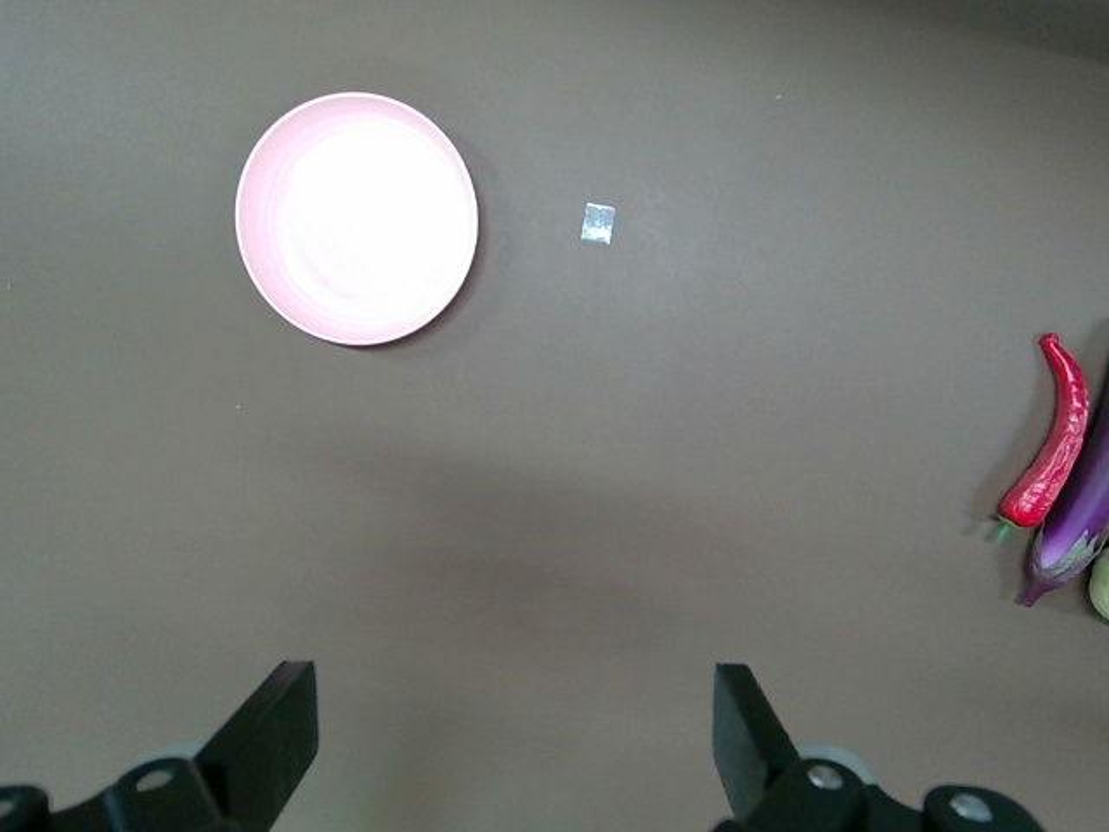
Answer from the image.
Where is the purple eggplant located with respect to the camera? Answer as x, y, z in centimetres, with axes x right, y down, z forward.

(41.1, 9.5, 53.8)

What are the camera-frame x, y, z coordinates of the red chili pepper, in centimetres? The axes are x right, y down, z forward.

(38.3, 6.1, 54.2)

